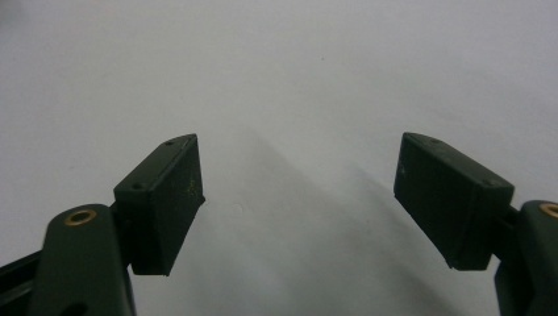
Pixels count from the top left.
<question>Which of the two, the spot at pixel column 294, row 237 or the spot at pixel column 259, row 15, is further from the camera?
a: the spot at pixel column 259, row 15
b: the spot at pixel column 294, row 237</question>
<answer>a</answer>
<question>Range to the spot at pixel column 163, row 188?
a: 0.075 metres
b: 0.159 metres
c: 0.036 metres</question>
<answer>a</answer>
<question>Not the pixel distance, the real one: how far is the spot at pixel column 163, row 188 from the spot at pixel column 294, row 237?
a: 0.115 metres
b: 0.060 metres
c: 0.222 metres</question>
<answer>b</answer>
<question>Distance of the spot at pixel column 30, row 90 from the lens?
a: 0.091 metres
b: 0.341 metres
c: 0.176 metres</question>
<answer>c</answer>
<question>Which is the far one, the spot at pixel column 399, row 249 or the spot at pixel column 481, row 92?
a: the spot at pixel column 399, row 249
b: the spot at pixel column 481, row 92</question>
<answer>b</answer>
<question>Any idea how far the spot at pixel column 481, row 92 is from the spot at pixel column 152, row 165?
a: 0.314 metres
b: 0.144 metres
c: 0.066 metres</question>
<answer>b</answer>
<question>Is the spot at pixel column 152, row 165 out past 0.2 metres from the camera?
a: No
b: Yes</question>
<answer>a</answer>
